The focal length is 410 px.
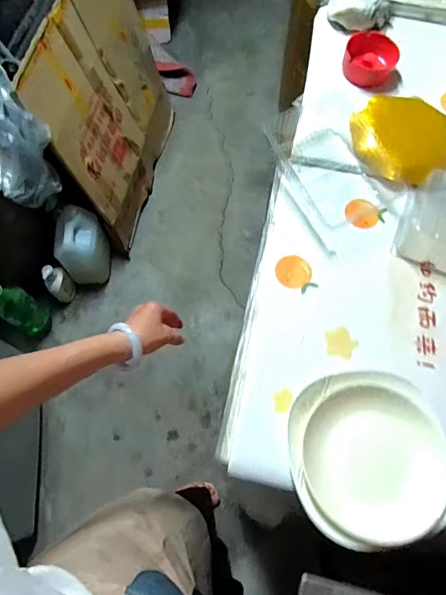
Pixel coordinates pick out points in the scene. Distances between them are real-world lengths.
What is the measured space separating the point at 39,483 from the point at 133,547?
0.80m

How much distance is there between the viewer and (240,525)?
1140 mm

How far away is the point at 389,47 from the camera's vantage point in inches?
28.92

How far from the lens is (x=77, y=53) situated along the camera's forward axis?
1105 millimetres

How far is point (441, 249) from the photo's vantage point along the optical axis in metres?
0.64

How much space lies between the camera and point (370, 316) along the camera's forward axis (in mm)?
612

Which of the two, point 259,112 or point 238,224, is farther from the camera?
point 259,112

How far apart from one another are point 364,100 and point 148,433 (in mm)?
1007

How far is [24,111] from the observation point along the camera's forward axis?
90.4 cm

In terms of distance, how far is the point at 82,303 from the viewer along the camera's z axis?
4.510 ft

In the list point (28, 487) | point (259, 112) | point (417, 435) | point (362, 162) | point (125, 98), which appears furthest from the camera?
point (259, 112)

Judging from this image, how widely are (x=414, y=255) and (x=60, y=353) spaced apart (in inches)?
20.39

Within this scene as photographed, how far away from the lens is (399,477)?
502mm

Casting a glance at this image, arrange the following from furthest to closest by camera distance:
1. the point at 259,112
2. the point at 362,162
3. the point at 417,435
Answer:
the point at 259,112 → the point at 362,162 → the point at 417,435

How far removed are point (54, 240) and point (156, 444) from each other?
0.67 meters

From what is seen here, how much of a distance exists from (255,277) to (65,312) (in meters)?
0.92

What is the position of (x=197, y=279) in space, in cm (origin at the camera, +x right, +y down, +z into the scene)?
(-8.8, -6.1, 142.7)

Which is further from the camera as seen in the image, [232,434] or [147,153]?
[147,153]

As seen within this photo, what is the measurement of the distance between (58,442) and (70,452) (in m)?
0.05

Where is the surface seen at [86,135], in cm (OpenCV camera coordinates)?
(-38.5, -45.4, 115.1)

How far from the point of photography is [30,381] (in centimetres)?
40.5

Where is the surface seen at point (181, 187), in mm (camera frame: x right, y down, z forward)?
(-156, -412, 1536)

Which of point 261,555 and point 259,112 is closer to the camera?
point 261,555
